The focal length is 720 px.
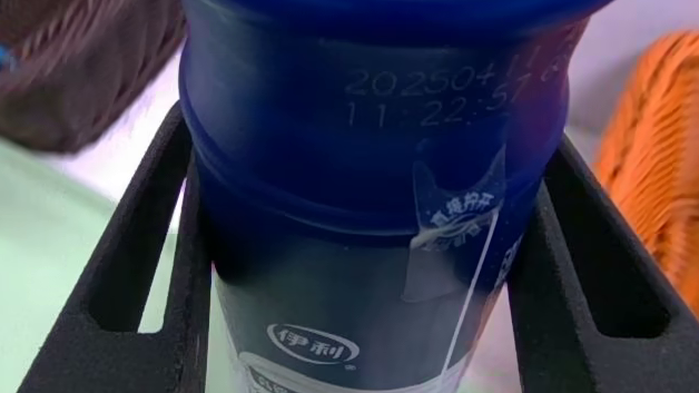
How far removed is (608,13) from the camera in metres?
0.337

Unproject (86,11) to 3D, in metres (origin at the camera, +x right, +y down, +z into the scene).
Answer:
(-0.110, -0.077, 0.287)

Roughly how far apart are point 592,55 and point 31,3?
1.063ft

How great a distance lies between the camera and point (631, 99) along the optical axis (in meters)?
0.287

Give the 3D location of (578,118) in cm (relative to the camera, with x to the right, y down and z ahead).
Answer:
(11.9, -4.2, 38.9)

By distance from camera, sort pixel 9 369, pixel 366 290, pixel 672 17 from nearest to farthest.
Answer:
pixel 366 290
pixel 9 369
pixel 672 17

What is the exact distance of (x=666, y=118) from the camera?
0.309 metres

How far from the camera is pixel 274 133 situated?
0.235ft

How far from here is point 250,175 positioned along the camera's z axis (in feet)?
0.256

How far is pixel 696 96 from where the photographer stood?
31.9 cm

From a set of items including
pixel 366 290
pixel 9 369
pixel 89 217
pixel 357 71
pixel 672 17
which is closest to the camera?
pixel 357 71

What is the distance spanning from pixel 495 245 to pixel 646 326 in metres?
0.018

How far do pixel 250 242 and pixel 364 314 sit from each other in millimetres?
17

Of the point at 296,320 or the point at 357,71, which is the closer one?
the point at 357,71

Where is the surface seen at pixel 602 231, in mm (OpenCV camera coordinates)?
(31, 4, 92)

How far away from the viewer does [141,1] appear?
328 millimetres

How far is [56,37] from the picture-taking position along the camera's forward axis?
279 millimetres

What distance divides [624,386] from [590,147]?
33.1 cm

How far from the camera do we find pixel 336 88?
0.064 m

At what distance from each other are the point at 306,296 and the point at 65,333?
0.029 m

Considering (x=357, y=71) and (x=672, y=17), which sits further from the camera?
(x=672, y=17)

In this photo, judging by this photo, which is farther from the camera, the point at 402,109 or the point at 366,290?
the point at 366,290

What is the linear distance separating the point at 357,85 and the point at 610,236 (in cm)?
4.4
